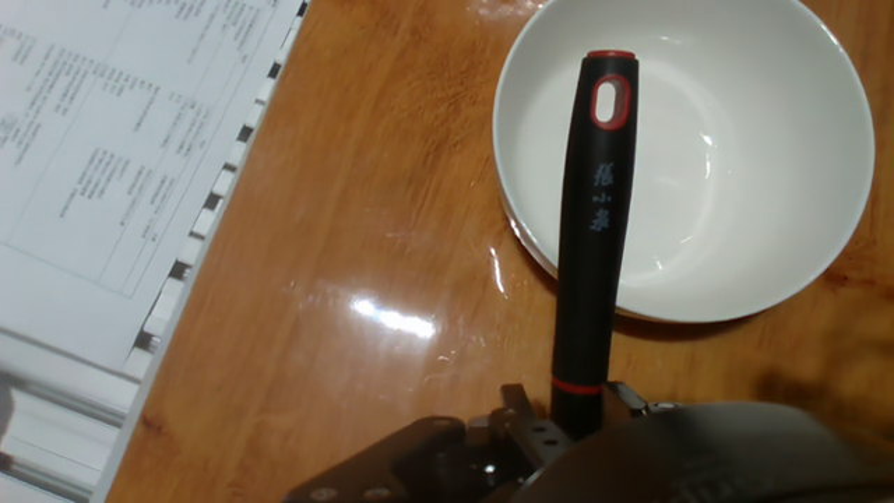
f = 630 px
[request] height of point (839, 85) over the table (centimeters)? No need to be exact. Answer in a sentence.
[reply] Its height is 8 centimeters.
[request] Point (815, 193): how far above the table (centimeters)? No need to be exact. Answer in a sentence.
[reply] It's 5 centimeters up.
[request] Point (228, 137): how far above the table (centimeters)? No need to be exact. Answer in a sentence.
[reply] Its height is 0 centimeters.
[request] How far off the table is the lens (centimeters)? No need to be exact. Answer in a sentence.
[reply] It's 37 centimeters up.
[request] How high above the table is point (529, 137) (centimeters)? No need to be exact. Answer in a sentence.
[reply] It's 3 centimeters up.
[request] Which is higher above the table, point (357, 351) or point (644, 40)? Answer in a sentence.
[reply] Point (644, 40) is higher.
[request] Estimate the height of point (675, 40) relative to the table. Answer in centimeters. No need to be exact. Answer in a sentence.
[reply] Its height is 4 centimeters.
